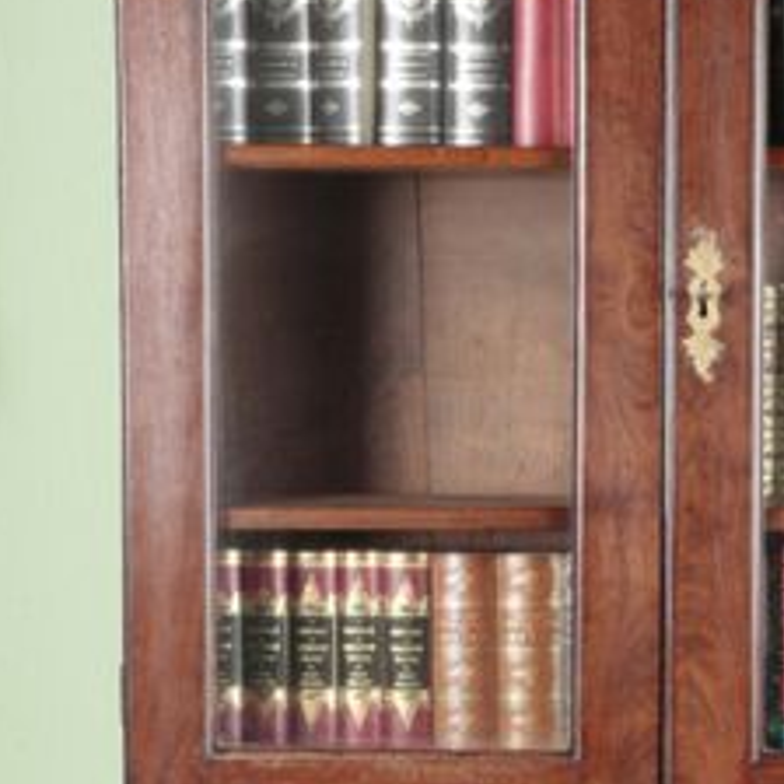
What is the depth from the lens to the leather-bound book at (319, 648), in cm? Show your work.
Edge pixels: (316, 548), (315, 748)
Physical size across the view ≈ 16.9 cm
Size in pixels = √((316 - 315)² + (748 - 548)²) = 200 px
Focal length ≈ 3350 px
Distance from the camera = focal length · physical size / size in pixels = 3350 · 16.9 / 200 = 283.1 cm
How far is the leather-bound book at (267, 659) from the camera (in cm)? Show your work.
Edge pixels: (268, 547), (267, 748)
Physical size across the view ≈ 16.9 cm
Size in pixels = √((268 - 267)² + (748 - 547)²) = 201 px
Distance from the camera = focal length · physical size / size in pixels = 3350 · 16.9 / 201 = 281.7 cm
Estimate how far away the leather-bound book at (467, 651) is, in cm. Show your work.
Edge pixels: (463, 550), (462, 752)
Physical size across the view ≈ 17.0 cm
Size in pixels = √((463 - 462)² + (752 - 550)²) = 202 px
Distance from the camera = focal length · physical size / size in pixels = 3350 · 17.0 / 202 = 281.9 cm
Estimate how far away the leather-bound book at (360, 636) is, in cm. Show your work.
Edge pixels: (360, 549), (359, 747)
Physical size across the view ≈ 16.7 cm
Size in pixels = √((360 - 359)² + (747 - 549)²) = 198 px
Distance from the camera = focal length · physical size / size in pixels = 3350 · 16.7 / 198 = 282.6 cm
